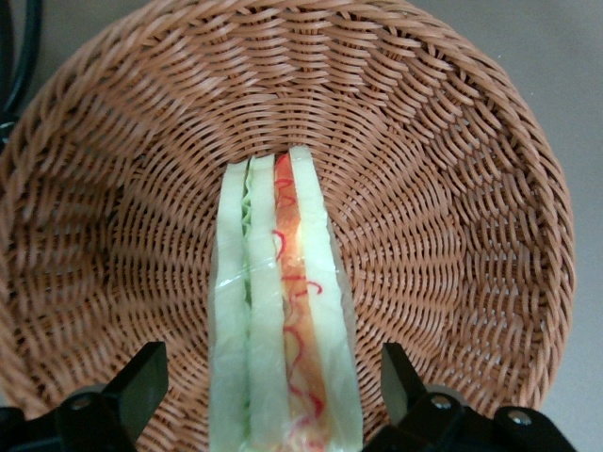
Query: which is deeper the surface at (156, 337) or the surface at (79, 428)
Result: surface at (156, 337)
Query: which is deeper the surface at (339, 90) or the surface at (334, 360)
Result: surface at (339, 90)
Query: the depth at the surface at (494, 242)? Give it in centimeters. Leave out the unit.
Result: 21.2
